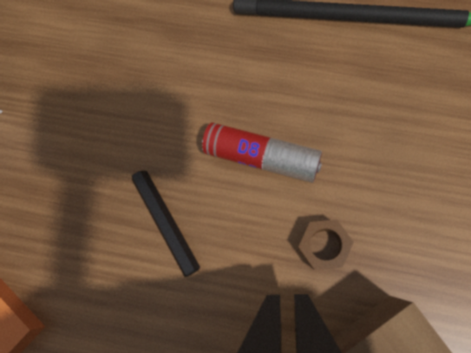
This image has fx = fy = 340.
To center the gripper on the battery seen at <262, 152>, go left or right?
left
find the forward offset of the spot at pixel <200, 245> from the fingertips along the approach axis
~3.5 cm
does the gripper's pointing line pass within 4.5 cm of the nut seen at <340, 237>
yes
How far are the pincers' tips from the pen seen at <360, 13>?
~13.6 cm
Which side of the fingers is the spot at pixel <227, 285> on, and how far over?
left: 2.5 cm
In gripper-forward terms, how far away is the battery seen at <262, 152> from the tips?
~4.2 cm
